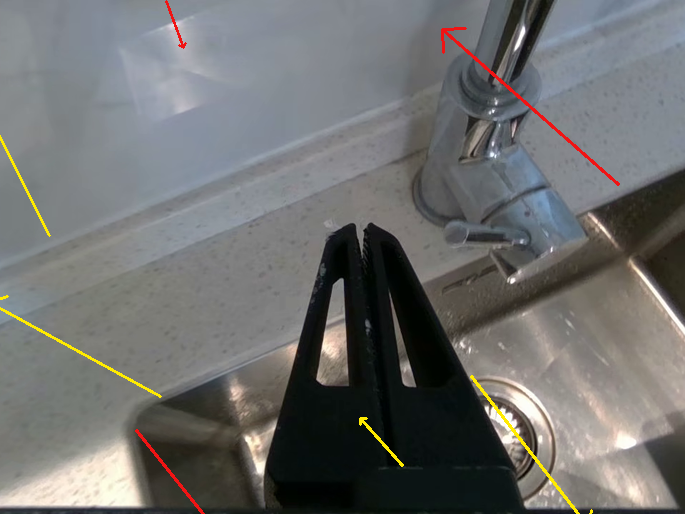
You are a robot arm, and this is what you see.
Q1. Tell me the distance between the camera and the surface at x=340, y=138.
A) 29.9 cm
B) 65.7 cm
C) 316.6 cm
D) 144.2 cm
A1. A

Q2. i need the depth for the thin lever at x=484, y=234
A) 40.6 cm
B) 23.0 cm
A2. B

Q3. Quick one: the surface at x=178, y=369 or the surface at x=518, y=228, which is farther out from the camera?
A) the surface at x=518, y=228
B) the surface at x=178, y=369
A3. B

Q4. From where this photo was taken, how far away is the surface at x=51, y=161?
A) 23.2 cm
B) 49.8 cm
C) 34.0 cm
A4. A

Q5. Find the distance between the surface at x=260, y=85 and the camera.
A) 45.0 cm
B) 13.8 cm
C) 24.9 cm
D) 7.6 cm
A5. C

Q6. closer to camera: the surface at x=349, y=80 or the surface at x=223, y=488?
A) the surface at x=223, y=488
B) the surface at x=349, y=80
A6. B

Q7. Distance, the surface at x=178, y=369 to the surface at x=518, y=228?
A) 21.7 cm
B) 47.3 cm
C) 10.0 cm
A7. A

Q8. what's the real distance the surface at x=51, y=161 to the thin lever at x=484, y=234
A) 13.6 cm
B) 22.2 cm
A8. B

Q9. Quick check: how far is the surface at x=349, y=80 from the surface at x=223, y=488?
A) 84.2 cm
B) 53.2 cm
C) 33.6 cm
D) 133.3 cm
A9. C

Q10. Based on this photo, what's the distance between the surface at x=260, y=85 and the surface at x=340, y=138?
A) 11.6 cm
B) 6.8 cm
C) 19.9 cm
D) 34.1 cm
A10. B

